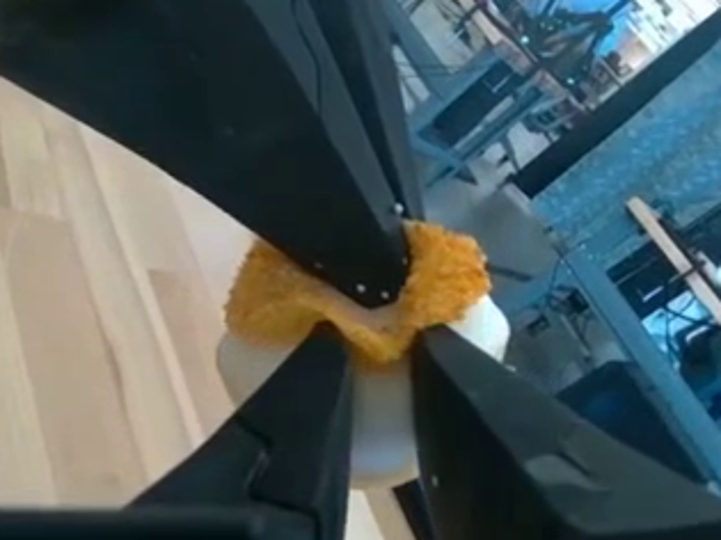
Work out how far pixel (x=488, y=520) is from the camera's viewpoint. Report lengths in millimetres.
76 millimetres.
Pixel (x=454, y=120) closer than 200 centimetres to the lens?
No.
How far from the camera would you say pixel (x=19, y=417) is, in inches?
12.2 inches.
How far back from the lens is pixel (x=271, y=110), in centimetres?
10.8 centimetres.
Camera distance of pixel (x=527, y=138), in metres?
3.823 metres.
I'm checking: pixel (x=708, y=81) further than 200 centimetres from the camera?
Yes.
